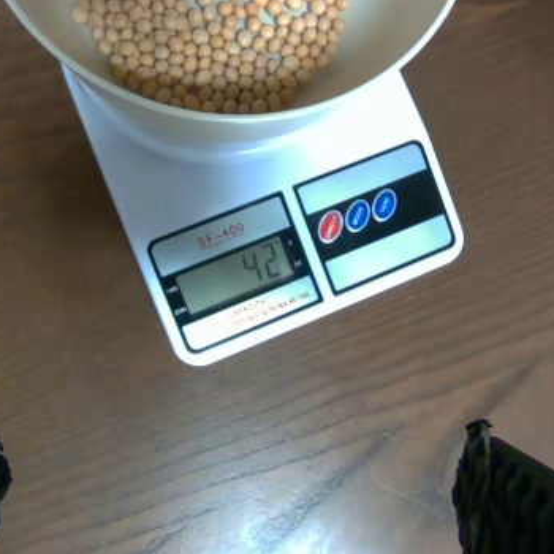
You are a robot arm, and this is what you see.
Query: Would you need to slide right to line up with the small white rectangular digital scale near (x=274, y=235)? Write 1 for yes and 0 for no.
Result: 1
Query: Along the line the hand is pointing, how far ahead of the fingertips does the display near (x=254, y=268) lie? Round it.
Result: 6 in in the pointing direction.
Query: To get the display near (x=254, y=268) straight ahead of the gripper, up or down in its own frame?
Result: The gripper should go down.
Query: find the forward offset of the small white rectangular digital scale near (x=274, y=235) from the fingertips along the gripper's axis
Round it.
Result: About 6 in, forward only.
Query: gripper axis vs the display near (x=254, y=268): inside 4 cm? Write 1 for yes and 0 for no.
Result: 1
